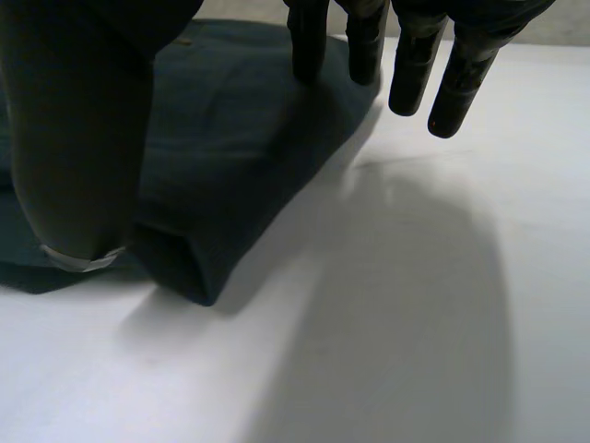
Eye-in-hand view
Could you estimate how much farther the point at 379,317 is from the camera than the point at 240,426?
That's about 2.4 centimeters.

what depth is the point at 282,267 at
I'd say 14.5 centimeters.

Range to the point at 413,341?
11.7 centimeters.

Where along the depth axis is the point at 525,370, counting from the camera?
About 10.8 centimeters from the camera.

